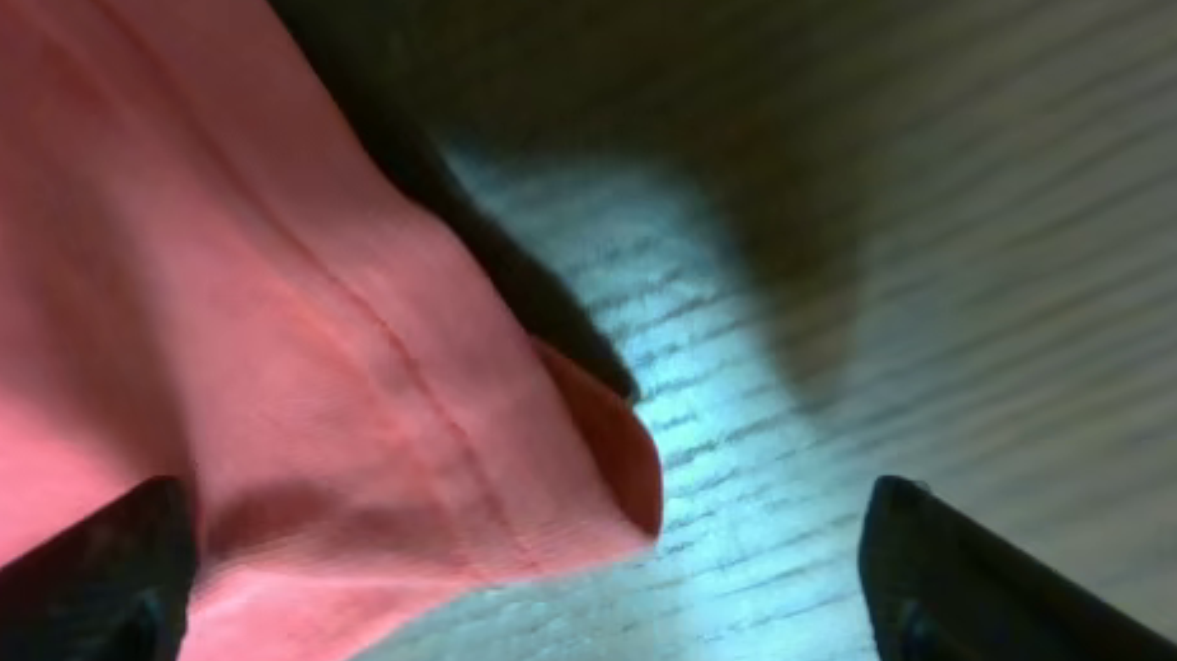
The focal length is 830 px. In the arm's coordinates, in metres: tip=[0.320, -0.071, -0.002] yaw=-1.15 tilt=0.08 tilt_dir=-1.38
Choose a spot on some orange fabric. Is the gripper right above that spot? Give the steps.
Orange fabric: at (87, 280)
Going straight down, the gripper lands at: (517, 498)
Error right in the picture ≈ -0.047 m
Error up in the picture ≈ 0.031 m
Picture right, in the arm's axes = (cos(yaw), sin(yaw)) = (cos(-1.15), sin(-1.15)) = (0.408, -0.913)
Picture up, in the arm's axes = (-sin(yaw), cos(yaw)) = (0.913, 0.408)
Move = error right * picture right + error up * picture up = -0.047 * (0.408, -0.913) + 0.031 * (0.913, 0.408) = (0.009, 0.056) m
New position = tip + move = (0.320, -0.071) + (0.009, 0.056) = (0.329, -0.015) m
Length of the move = sqrt(0.009^2 + 0.056^2) = 0.057 m
Lined up (within 0.02 m)? 0.057 >= 0.02, so no
